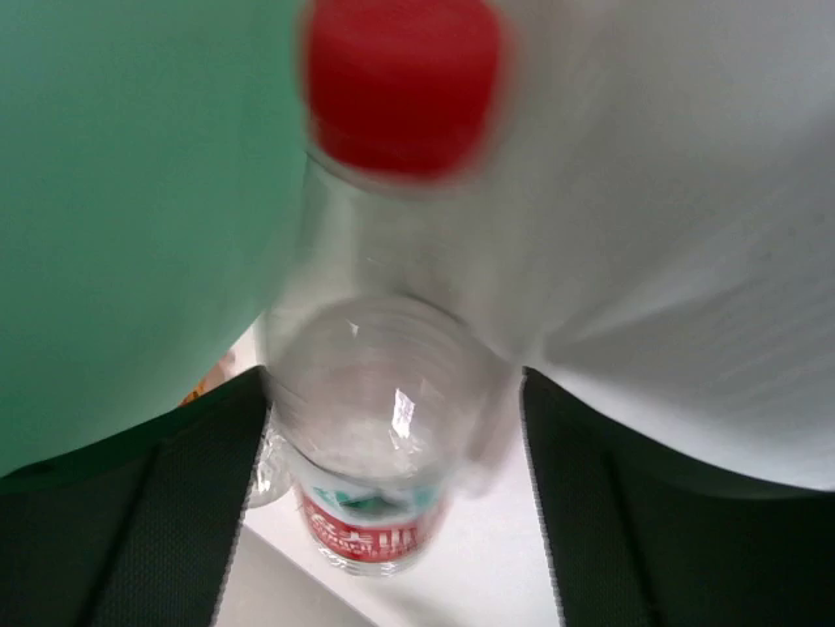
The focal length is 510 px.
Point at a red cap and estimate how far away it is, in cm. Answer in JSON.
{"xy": [401, 72], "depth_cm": 10.3}
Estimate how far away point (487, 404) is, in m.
0.178
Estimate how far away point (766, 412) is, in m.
0.125
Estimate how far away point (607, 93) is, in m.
0.095
